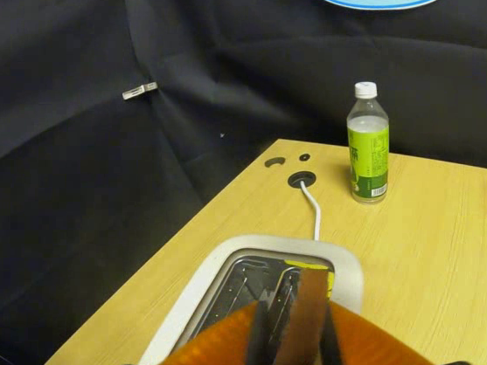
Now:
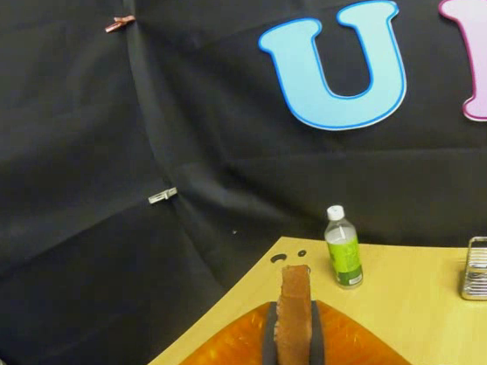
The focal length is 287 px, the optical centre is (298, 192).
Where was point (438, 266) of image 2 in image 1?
[477, 188]
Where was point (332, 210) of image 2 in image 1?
[362, 86]
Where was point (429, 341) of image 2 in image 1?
[478, 282]
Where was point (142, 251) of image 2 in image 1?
[110, 161]
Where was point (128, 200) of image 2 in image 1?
[98, 96]
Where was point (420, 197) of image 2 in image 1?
[458, 105]
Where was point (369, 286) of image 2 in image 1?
[394, 204]
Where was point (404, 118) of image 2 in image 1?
[448, 9]
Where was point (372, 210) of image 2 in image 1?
[397, 112]
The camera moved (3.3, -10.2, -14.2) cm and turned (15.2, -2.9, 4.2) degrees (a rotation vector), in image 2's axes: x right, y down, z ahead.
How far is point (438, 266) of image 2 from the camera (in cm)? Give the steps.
Same point in image 1: (477, 188)
Lens distortion: too large to triangulate
Estimated depth ≈ 55.2 cm
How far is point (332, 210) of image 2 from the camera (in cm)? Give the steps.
Same point in image 1: (362, 86)
Lens distortion: too large to triangulate
Estimated depth ≈ 53.0 cm
